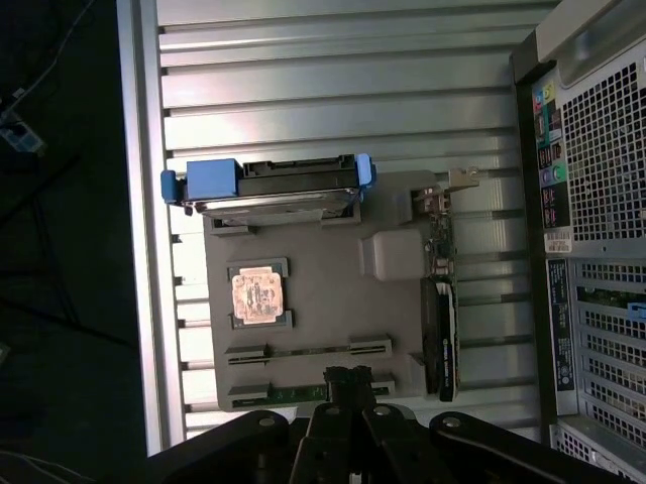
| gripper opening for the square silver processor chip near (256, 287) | 0.043 meters |
